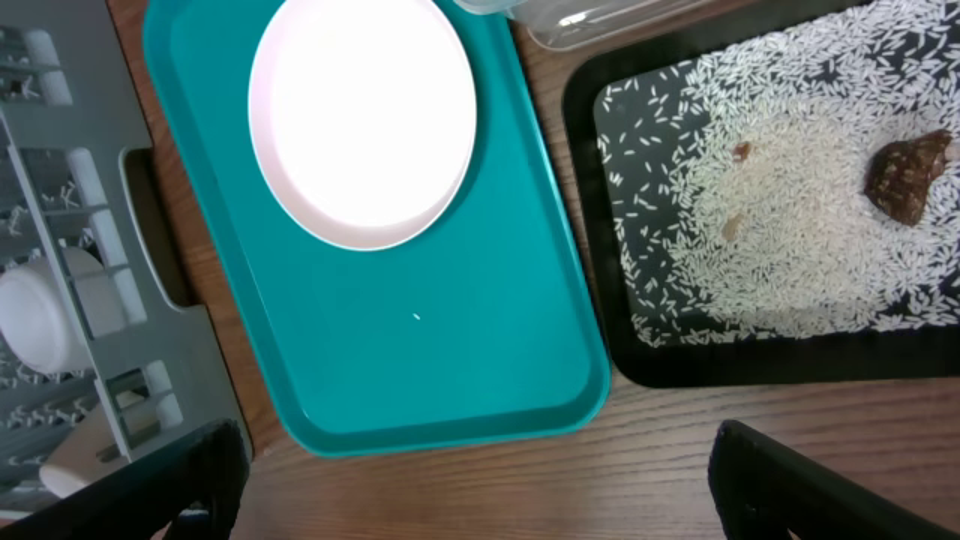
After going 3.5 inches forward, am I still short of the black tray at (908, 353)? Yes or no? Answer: yes
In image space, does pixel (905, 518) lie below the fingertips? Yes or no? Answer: yes
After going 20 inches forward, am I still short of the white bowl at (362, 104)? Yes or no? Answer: no
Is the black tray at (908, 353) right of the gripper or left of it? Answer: right
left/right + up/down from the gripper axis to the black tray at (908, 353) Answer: right by 226 millimetres / down by 75 millimetres
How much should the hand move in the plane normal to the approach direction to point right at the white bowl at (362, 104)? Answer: left by 83 millimetres / up by 34 millimetres
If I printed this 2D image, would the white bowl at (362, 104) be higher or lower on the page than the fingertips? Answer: higher
